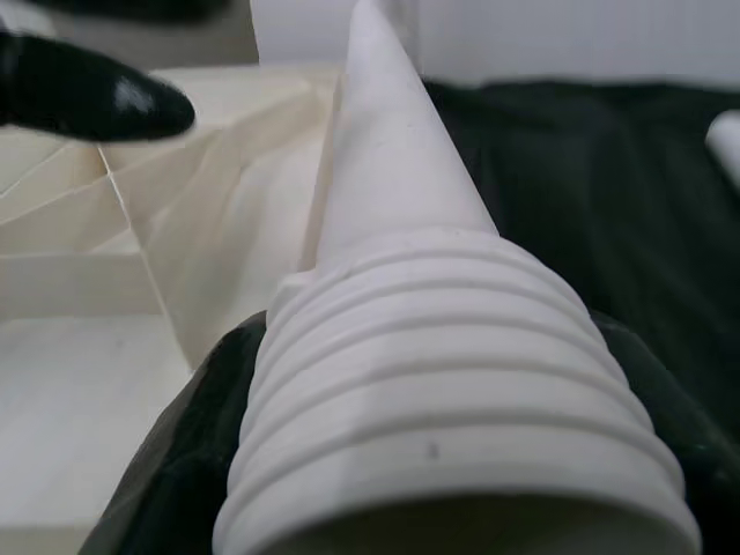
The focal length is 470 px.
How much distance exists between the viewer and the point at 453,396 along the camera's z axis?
0.200ft

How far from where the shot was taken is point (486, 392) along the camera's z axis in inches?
2.43

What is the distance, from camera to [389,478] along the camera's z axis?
0.05m

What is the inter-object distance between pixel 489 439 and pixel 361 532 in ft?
0.07

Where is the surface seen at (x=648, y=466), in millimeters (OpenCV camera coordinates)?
(36, 26, 61)

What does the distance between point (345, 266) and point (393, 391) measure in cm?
1.8

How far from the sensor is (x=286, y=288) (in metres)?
0.07

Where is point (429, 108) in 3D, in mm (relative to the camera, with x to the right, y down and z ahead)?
(20, -55, 158)

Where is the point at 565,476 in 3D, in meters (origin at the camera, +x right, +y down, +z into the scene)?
(0.023, 0.025, 0.055)

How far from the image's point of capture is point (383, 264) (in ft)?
0.21

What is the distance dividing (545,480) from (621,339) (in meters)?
0.03

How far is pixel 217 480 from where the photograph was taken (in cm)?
6.3

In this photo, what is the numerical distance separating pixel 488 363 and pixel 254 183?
0.27 m

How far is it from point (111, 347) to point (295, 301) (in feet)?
0.50

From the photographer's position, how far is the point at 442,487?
53mm

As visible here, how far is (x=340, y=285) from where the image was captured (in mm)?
64

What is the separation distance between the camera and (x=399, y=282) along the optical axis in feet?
0.21
